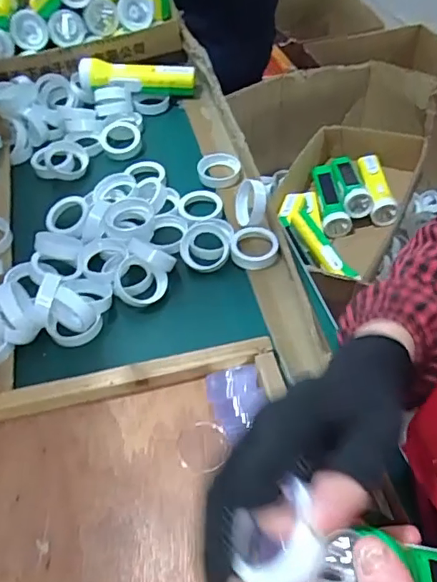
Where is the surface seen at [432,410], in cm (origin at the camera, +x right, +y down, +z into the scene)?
(13.5, 7.5, 31.6)

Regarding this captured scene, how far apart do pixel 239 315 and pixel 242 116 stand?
2.274 feet

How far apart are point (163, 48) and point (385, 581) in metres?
0.834

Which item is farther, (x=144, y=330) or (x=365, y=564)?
(x=144, y=330)

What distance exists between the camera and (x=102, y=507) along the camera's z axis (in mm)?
415

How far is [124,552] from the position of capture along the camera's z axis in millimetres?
394

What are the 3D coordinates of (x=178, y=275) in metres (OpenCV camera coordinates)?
(-0.044, -0.017, 0.575)

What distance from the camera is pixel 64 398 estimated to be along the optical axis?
467 millimetres

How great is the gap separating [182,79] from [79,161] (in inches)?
8.23

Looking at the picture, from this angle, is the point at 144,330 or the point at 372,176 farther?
the point at 372,176

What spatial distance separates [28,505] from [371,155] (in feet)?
2.932

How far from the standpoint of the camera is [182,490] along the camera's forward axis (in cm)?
42.0

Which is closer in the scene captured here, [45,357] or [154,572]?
[154,572]

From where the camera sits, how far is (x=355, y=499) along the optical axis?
0.228m

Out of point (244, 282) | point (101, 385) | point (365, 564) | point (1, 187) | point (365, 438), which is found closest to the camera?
point (365, 564)

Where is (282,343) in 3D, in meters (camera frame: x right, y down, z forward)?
(0.062, 0.051, 0.497)

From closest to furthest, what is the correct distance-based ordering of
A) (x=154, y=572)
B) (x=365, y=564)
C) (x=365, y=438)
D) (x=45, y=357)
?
(x=365, y=564) < (x=365, y=438) < (x=154, y=572) < (x=45, y=357)

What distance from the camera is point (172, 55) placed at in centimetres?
84.4

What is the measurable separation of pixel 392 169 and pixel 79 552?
0.906 metres

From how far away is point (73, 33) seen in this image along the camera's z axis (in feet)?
2.838

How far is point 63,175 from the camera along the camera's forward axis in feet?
2.302

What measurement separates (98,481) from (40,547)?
6.2 cm

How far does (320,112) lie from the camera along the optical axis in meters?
1.224
